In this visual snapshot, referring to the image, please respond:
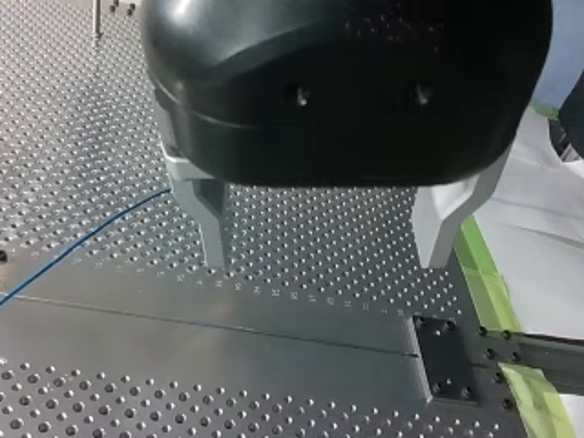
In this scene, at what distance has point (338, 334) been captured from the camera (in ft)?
1.816

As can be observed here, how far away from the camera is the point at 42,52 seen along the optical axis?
830 mm

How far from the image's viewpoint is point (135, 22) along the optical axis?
0.987m

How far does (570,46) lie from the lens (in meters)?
1.311

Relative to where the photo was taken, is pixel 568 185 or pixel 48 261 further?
pixel 568 185

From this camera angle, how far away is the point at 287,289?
58.4 centimetres

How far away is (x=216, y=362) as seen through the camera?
19.44 inches

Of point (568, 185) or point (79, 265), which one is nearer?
point (79, 265)

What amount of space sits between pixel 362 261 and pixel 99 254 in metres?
0.291

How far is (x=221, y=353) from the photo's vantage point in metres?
0.502

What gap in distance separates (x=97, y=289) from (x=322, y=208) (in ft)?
0.984

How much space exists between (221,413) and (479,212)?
49.8 cm

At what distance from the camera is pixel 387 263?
2.155 feet

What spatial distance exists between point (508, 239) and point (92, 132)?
1.870 feet

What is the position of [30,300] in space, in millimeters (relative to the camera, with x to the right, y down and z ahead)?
(-235, 73, 494)

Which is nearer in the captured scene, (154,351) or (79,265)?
(154,351)

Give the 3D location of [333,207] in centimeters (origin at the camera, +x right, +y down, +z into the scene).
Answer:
(5.3, -1.5, 71.5)
